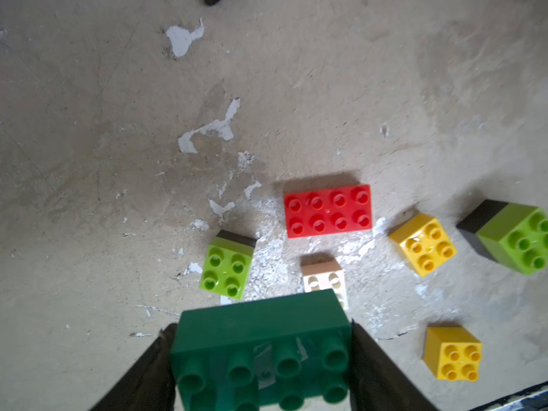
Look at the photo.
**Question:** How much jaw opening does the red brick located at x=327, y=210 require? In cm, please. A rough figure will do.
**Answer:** 3

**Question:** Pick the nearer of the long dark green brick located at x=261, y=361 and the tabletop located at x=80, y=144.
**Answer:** long dark green brick

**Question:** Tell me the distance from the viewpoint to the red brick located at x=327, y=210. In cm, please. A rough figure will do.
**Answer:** 17

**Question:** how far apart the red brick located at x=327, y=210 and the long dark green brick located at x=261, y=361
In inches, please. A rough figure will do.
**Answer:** 5

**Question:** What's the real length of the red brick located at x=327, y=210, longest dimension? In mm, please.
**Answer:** 63

